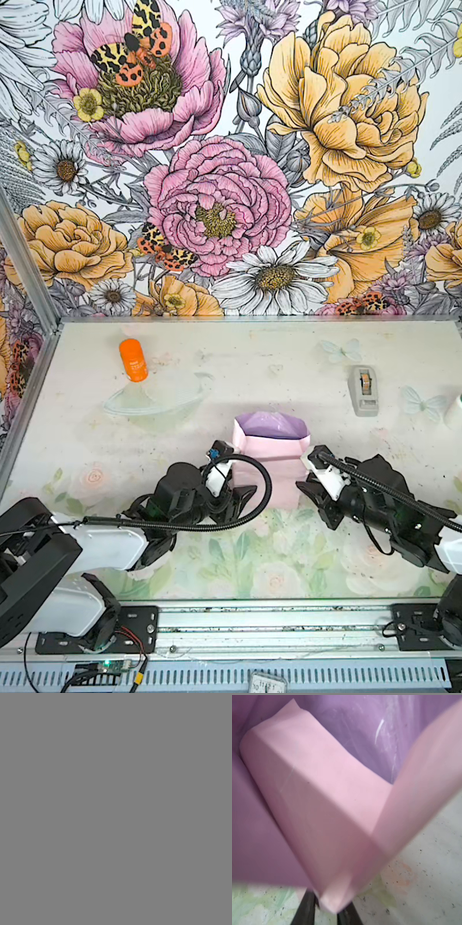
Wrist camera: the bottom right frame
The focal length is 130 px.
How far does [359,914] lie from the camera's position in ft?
0.518

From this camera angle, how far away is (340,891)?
88 millimetres

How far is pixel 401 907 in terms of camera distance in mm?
172

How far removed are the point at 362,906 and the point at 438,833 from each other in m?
0.175

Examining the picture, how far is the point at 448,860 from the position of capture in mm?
221

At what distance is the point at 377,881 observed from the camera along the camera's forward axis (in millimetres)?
184

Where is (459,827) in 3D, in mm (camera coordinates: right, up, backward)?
(193, -29, -262)

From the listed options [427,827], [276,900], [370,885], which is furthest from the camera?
[427,827]

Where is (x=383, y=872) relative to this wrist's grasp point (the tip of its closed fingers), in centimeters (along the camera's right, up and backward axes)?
(6.8, -2.9, -10.3)

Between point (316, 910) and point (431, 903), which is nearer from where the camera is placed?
point (316, 910)

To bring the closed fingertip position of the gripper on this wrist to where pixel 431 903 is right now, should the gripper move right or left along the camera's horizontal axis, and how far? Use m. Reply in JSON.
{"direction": "right", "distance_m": 0.123}

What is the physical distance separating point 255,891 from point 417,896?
0.216 m

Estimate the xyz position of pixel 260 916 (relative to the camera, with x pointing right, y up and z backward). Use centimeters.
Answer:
(-10.6, -12.2, -13.6)

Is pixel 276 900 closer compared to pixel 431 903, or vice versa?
pixel 276 900

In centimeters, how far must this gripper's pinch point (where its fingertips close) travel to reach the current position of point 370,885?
11.0

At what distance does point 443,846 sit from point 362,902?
16.0 cm

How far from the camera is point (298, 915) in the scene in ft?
0.192

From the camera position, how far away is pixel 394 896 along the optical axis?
0.583ft

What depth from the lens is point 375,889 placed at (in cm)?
17.8

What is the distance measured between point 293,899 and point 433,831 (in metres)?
0.246

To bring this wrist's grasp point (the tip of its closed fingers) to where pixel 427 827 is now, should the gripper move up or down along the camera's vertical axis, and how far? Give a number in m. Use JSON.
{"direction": "up", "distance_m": 0.026}

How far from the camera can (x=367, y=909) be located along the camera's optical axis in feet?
0.533

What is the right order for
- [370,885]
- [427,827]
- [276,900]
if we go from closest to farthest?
[276,900], [370,885], [427,827]

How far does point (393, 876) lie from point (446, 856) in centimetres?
9.3

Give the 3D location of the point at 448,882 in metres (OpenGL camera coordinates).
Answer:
(0.139, -0.095, -0.202)

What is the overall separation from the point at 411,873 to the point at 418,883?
0.013m
